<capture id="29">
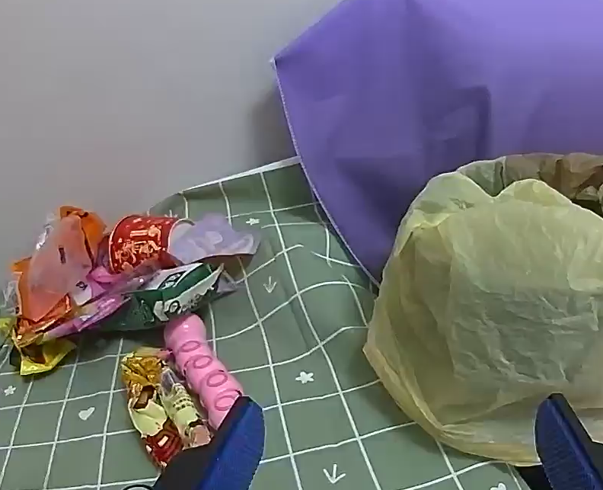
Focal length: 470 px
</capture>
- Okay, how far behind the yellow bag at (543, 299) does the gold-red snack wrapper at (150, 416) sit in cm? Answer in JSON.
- {"answer_cm": 9.9}
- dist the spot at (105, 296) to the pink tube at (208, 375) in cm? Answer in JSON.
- {"answer_cm": 12.8}
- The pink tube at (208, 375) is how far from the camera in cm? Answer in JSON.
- {"answer_cm": 31.6}
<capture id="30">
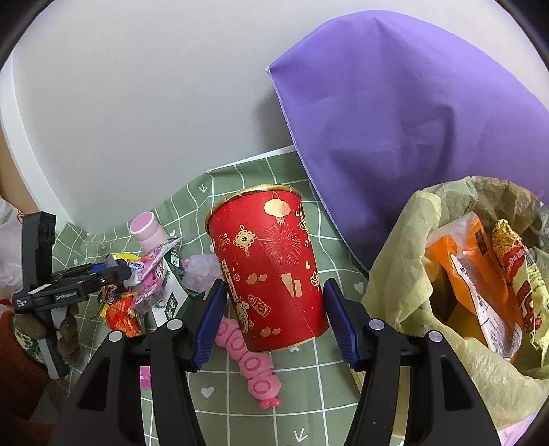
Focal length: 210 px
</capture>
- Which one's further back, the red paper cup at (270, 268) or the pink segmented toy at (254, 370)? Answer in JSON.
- {"answer": "pink segmented toy"}
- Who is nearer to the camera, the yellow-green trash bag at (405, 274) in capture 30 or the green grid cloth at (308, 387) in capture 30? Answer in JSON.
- {"answer": "yellow-green trash bag"}
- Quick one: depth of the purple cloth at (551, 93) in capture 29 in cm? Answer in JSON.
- {"answer_cm": 39.9}
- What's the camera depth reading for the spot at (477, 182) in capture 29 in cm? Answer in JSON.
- {"answer_cm": 35.1}
